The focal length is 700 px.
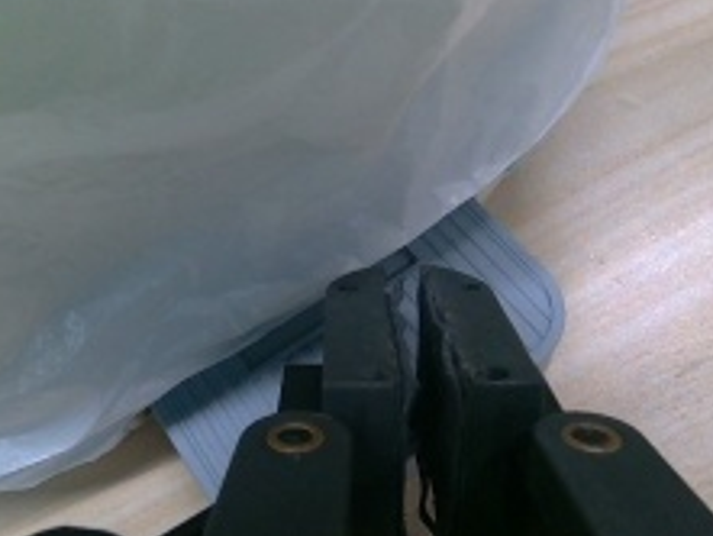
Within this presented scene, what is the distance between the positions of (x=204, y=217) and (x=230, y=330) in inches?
0.88

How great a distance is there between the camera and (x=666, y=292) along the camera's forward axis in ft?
0.430

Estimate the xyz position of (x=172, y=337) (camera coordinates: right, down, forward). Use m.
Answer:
(-0.023, 0.009, 0.086)

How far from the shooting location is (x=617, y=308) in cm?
13.0

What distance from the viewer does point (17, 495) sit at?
124mm

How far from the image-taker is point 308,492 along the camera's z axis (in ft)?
0.191

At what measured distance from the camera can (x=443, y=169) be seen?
0.089 metres

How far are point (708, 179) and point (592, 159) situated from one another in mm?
23

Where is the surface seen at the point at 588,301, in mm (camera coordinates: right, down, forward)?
(44, 6, 132)

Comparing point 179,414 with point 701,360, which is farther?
point 701,360

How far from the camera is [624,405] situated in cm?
11.9

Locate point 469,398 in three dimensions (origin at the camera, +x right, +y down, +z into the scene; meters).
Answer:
(0.012, 0.013, 0.072)

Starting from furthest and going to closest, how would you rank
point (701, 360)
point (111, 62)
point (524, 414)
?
point (701, 360), point (524, 414), point (111, 62)

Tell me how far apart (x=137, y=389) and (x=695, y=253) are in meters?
0.107

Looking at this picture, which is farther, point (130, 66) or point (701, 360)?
point (701, 360)

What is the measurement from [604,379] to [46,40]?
10.4 centimetres

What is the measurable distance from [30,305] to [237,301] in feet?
0.075

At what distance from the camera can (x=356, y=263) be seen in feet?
0.305

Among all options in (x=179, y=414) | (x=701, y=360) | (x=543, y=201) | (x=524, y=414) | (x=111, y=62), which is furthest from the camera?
(x=543, y=201)

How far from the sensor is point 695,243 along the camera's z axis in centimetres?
13.7

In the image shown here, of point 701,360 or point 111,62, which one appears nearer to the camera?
point 111,62

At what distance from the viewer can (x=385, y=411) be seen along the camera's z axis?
73mm
